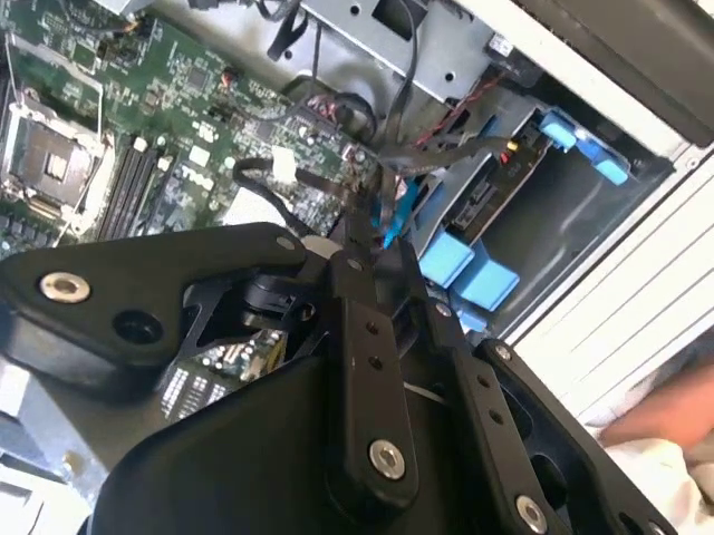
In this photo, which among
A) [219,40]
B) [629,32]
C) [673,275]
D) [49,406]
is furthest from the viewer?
[673,275]

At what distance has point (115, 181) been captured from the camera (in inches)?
13.63

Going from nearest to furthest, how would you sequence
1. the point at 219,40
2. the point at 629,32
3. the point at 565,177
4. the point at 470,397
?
1. the point at 470,397
2. the point at 629,32
3. the point at 565,177
4. the point at 219,40

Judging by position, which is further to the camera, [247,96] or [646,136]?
[247,96]

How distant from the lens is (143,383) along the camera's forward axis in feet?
0.218

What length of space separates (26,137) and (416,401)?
0.384 m

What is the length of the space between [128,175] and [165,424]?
32.6 cm

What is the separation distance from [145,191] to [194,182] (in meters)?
0.037

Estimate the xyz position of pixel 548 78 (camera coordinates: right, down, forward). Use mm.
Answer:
(89, -87, 203)

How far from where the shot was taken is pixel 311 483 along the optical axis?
0.211 feet

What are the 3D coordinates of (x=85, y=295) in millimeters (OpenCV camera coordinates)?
(-42, 4, 67)

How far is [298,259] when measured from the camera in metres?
0.111

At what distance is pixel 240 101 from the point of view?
323 millimetres

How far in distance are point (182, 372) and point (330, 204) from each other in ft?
0.756

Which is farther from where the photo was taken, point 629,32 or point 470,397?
point 629,32

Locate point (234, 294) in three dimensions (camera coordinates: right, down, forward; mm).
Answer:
(-28, 6, 101)

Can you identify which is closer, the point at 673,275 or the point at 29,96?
the point at 29,96

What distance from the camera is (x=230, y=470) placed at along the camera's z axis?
0.060 m

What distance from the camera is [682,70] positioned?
173 millimetres

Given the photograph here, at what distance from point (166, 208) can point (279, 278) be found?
29.8cm

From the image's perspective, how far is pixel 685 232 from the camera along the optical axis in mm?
399

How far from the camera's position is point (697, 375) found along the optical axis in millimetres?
628
